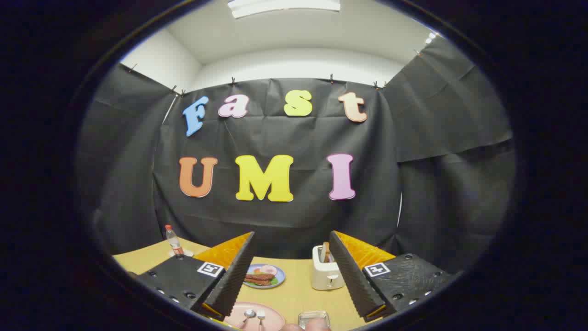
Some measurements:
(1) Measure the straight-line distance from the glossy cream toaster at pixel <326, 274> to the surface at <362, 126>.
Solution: 0.981 meters.
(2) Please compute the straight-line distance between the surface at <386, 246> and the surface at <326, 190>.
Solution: 0.661 meters.
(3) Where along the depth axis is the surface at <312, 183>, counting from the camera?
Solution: 0.838 meters.
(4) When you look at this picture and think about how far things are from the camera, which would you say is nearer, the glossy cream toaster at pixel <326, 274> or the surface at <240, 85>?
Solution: The glossy cream toaster at pixel <326, 274>.
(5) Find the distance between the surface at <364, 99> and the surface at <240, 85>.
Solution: 1.019 meters.
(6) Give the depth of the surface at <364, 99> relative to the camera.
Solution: 0.957 meters.
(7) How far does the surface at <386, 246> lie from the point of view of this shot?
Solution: 0.749 meters.
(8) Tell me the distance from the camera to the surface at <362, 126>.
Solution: 0.910 meters.
